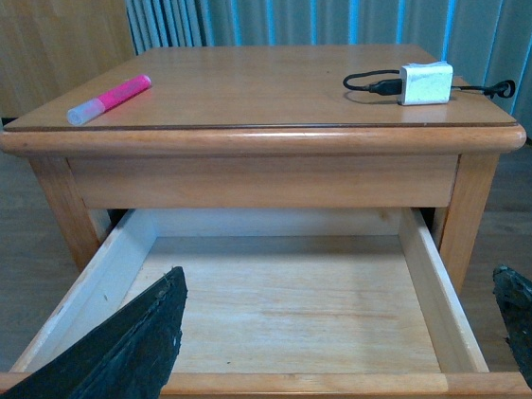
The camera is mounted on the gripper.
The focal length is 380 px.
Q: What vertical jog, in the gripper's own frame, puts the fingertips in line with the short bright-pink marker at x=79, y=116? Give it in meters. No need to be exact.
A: Down 0.04 m.
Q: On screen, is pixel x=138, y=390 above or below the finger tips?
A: Below.
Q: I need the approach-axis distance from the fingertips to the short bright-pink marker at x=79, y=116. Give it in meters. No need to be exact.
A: 0.25 m.
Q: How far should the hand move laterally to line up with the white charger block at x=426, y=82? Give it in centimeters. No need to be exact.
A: Right 11 cm.
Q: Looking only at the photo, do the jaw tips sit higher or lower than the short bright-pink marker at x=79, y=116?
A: Lower.
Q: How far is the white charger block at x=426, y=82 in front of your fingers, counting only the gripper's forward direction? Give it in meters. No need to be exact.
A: 0.29 m.
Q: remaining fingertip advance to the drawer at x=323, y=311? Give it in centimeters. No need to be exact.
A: 21 cm.
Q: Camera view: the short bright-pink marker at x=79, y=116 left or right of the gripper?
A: Left.
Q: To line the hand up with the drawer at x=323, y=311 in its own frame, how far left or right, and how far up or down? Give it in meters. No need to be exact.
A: Right 0.01 m, down 0.25 m.
